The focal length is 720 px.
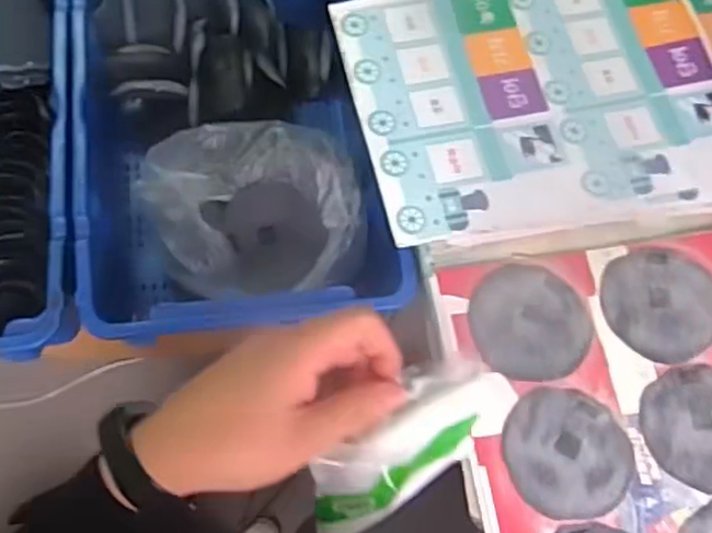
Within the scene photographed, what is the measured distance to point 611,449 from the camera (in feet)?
2.933

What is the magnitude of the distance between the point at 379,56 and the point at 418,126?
12.6 centimetres

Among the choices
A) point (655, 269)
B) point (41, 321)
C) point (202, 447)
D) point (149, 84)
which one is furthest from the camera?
point (149, 84)

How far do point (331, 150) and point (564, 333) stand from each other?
412 mm

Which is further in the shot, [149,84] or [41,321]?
[149,84]

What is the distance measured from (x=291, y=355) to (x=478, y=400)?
55.3cm

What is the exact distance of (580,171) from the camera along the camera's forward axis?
1021 millimetres

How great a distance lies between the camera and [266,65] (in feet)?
3.788

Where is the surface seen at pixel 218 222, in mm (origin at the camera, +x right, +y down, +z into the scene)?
(-204, -65, 1058)

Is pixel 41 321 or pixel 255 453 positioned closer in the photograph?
pixel 255 453

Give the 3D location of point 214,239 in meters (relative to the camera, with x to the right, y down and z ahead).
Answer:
(-0.193, -0.037, 0.969)

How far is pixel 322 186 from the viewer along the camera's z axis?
103.4cm

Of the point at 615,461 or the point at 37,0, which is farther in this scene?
the point at 37,0

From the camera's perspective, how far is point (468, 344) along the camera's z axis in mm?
921

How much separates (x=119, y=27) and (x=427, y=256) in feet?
1.986

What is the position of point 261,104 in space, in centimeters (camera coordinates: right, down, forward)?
(-15.6, -26.6, 117.1)

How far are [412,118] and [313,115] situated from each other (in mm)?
255

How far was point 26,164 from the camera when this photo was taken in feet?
3.280

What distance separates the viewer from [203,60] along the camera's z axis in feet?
3.867

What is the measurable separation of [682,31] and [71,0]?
3.114ft

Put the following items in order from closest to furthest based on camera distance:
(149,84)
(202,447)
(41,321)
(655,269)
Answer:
(202,447) < (41,321) < (655,269) < (149,84)

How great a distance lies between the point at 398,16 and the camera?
42.51 inches

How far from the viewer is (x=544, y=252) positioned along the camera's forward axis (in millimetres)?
965
